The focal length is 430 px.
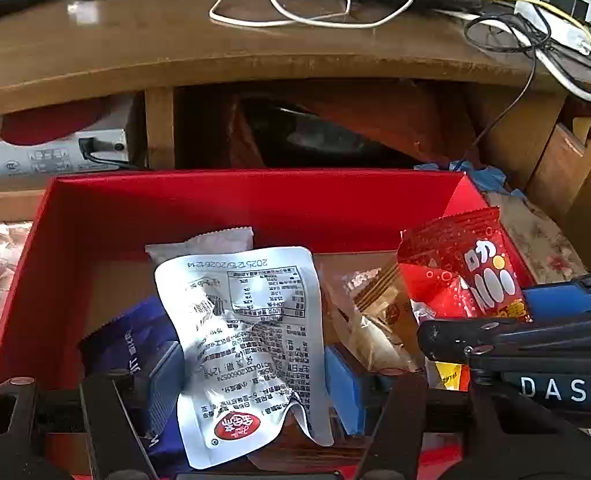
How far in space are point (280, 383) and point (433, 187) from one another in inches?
8.14

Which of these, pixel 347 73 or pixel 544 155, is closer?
pixel 347 73

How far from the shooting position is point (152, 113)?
0.290m

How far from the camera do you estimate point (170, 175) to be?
0.253 m

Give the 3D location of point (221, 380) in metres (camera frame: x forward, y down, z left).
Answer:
(0.137, 0.046, 0.024)

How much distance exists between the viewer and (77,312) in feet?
0.799

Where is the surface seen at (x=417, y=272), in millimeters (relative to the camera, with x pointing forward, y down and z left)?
(178, 13, -52)

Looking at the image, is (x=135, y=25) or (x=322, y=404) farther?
(x=135, y=25)

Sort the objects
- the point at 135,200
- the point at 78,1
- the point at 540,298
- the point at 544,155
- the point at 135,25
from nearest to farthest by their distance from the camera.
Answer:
the point at 540,298
the point at 135,200
the point at 135,25
the point at 78,1
the point at 544,155

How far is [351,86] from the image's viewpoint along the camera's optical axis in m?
0.401

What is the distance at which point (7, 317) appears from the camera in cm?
16.5

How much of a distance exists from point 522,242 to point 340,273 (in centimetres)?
18.0

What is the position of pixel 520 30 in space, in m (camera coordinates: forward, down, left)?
(0.340, -0.200, -0.219)

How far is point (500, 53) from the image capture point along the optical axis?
1.088ft

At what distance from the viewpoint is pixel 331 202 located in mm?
287

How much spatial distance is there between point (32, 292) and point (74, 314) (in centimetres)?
5.1

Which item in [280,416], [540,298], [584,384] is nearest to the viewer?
[584,384]

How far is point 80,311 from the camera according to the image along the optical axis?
0.246 metres

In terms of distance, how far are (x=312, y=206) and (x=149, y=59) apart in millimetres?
141

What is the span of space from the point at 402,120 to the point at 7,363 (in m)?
0.384

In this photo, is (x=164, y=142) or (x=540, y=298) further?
(x=164, y=142)

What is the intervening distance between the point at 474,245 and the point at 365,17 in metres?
0.245

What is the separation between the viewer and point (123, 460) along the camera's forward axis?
0.204 ft
